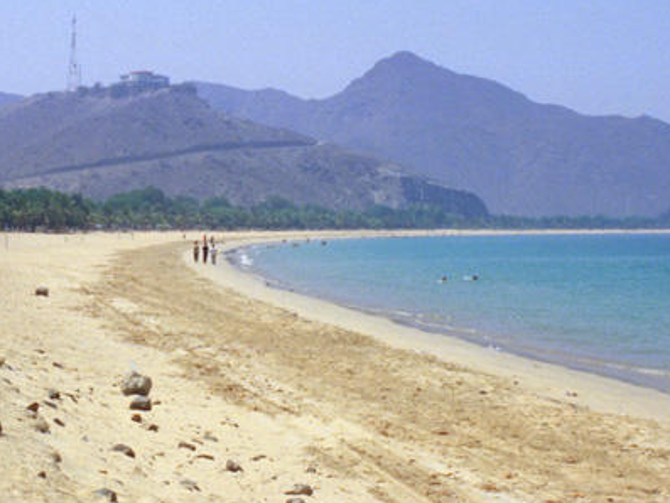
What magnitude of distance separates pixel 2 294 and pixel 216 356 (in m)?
9.30

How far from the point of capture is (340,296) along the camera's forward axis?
42.5 meters

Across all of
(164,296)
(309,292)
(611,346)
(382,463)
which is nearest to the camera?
(382,463)

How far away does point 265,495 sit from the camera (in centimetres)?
923

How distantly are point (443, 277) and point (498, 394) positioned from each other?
42178 mm

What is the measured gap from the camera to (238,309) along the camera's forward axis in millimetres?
30495

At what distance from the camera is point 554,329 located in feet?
99.2

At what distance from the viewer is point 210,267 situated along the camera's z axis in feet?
193

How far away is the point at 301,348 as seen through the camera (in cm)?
2144

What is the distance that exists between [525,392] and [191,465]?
863cm

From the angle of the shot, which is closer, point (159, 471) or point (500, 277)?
point (159, 471)

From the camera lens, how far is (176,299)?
3267cm

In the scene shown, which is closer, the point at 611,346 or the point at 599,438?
the point at 599,438

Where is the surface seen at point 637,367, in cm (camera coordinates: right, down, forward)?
(623, 239, 2273)

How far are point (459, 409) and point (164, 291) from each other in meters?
22.4

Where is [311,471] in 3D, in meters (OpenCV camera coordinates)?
(-0.24, 2.12, 10.37)

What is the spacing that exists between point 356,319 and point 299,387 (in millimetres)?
14313

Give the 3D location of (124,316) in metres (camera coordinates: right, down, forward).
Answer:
(-5.02, 1.54, 25.14)

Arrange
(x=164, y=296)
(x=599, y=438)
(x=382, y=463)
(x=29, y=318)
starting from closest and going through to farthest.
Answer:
(x=382, y=463), (x=599, y=438), (x=29, y=318), (x=164, y=296)

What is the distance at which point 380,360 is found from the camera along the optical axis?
20.2 meters

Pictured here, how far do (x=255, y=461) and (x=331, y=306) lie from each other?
25302mm

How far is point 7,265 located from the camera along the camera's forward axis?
4261 cm

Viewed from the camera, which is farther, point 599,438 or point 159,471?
point 599,438
